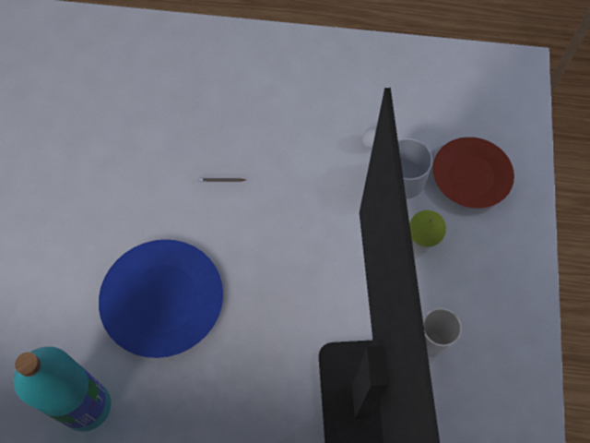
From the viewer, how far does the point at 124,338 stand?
128.4 centimetres

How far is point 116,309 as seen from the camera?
4.295ft

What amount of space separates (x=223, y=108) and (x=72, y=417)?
699mm

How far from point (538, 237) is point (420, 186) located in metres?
0.249

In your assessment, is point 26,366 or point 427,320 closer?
point 26,366

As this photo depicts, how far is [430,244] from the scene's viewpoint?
4.385 ft

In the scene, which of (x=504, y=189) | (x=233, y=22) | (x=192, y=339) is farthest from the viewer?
(x=233, y=22)

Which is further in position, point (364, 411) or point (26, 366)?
point (364, 411)

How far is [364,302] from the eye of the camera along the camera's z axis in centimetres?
132.9

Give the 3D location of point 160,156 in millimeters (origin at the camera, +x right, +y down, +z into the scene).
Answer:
(-274, -133, 1457)

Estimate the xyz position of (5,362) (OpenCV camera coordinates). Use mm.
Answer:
(-519, 252, 1277)

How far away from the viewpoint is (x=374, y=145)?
3.329ft

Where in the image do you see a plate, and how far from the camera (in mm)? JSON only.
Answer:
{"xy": [160, 298], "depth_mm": 1325}

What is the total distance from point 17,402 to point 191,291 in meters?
0.356

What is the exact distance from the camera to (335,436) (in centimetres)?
121.7

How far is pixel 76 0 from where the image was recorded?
2.480 m

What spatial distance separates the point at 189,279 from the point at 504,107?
0.752 meters

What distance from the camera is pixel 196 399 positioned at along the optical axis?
1.252 meters
